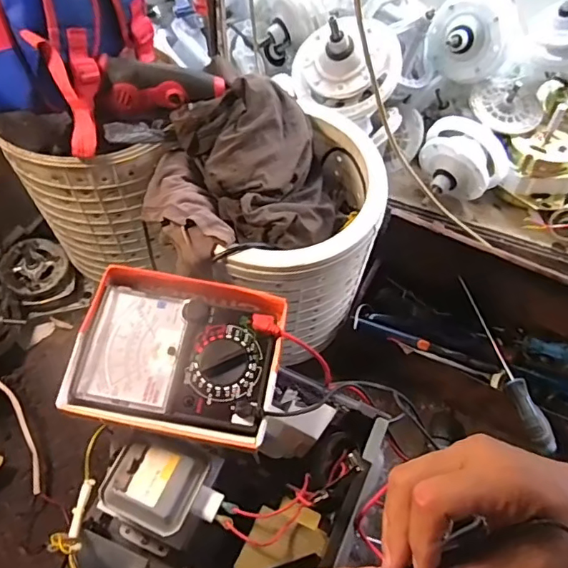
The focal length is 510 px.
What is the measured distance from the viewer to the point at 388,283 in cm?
89.8

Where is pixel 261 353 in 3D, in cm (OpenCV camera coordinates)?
(-1.9, 5.8, 41.5)

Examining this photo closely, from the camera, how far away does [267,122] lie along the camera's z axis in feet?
2.166

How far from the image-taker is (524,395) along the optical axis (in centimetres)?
75.7

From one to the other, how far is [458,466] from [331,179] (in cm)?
58.8

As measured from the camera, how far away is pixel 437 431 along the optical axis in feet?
2.709

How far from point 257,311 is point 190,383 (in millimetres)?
86

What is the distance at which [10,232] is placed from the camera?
907 mm

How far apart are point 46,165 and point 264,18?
0.527 metres

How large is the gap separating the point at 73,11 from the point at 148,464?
0.500 meters

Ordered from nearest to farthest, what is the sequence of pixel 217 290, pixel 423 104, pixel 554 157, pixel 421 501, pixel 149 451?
pixel 421 501 → pixel 149 451 → pixel 217 290 → pixel 554 157 → pixel 423 104

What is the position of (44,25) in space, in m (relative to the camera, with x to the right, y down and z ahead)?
(-0.259, -0.279, 0.563)

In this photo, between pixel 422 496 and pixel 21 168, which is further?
pixel 21 168

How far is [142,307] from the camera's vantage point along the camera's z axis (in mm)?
424

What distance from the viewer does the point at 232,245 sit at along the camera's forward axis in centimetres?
59.3

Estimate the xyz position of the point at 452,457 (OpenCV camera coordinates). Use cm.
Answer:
(9.9, 10.2, 29.3)

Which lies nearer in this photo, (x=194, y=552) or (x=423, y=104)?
(x=194, y=552)

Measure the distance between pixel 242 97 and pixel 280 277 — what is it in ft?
0.789

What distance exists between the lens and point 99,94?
0.650 m

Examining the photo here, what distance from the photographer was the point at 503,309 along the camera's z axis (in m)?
0.909

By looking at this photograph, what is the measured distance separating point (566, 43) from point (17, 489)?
114.5cm

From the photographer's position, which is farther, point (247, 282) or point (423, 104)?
point (423, 104)

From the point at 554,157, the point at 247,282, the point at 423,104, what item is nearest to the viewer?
the point at 247,282
